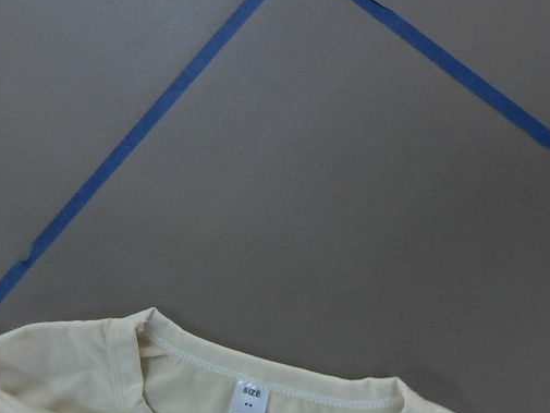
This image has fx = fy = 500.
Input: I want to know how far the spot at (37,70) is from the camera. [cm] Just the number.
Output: 34.2
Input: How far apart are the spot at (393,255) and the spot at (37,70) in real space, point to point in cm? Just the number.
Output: 26.3
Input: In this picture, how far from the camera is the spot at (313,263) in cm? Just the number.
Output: 29.8
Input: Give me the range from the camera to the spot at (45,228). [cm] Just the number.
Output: 32.4
